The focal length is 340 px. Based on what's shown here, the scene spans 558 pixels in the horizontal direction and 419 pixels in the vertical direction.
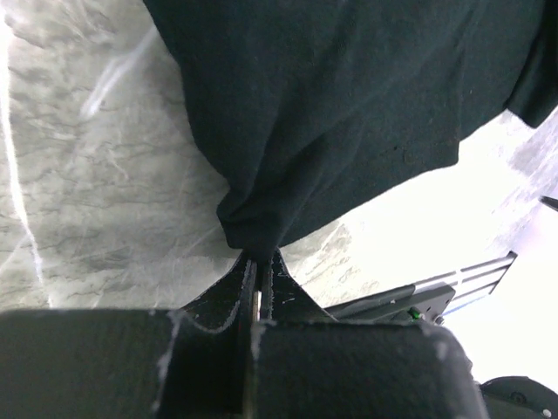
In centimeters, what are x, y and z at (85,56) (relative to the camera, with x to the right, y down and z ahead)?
(-4.6, -3.8, 8.2)

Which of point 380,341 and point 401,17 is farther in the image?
point 401,17

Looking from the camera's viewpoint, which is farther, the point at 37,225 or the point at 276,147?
the point at 276,147

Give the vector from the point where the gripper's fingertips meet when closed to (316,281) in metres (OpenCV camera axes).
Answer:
(0.028, 0.023, 0.049)

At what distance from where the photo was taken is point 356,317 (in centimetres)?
25.1

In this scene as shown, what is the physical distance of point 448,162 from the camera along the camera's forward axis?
201 millimetres

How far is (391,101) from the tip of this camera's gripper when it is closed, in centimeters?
8.7

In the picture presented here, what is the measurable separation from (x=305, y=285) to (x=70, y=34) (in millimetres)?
157

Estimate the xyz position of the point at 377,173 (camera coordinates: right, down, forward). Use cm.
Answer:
(5.0, -1.9, 17.3)

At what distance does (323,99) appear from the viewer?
0.123 m

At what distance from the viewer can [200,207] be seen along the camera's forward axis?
12.4cm

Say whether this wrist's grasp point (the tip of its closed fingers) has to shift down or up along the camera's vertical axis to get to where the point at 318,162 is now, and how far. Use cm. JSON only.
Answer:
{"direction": "up", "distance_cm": 3.7}

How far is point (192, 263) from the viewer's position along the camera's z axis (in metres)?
0.136

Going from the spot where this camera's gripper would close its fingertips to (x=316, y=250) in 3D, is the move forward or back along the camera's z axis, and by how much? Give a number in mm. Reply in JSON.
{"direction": "forward", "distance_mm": 32}

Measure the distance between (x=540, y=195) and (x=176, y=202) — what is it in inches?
17.16

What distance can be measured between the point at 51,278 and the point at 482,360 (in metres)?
0.585

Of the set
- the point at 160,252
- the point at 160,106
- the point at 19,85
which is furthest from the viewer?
the point at 160,252

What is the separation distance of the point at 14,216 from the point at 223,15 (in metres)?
0.078

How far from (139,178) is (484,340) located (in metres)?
0.568

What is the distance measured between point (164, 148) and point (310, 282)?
12.2 cm

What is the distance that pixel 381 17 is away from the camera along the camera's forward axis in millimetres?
122

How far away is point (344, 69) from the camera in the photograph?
122 mm

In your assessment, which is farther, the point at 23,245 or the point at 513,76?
the point at 513,76

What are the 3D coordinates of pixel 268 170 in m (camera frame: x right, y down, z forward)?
(-0.004, -0.016, 0.129)

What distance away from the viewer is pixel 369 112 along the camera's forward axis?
14.7cm

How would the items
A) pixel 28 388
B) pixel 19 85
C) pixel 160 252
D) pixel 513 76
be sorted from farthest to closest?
pixel 513 76
pixel 160 252
pixel 19 85
pixel 28 388

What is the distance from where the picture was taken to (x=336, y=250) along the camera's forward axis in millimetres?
193
